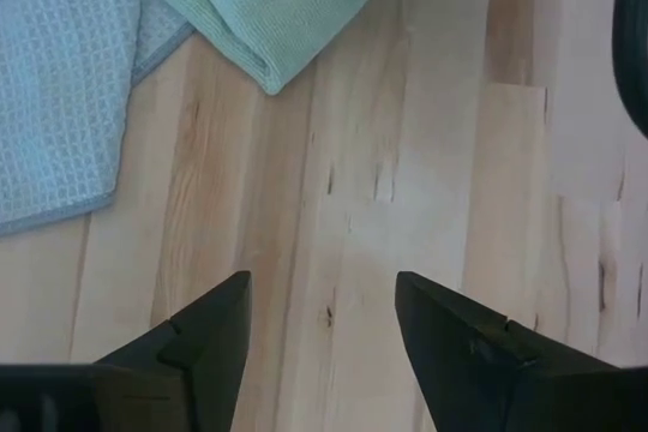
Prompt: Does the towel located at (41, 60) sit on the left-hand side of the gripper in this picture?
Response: Yes

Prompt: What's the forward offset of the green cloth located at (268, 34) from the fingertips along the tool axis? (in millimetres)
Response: The green cloth located at (268, 34) is 158 mm ahead.

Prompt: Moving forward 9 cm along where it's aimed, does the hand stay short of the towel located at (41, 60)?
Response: Yes

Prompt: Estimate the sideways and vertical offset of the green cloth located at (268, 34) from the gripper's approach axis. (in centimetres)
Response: The sideways and vertical offset from the gripper's axis to the green cloth located at (268, 34) is 2.2 cm to the left and 7.7 cm up.

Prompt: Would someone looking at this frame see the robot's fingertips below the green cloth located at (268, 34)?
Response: Yes.

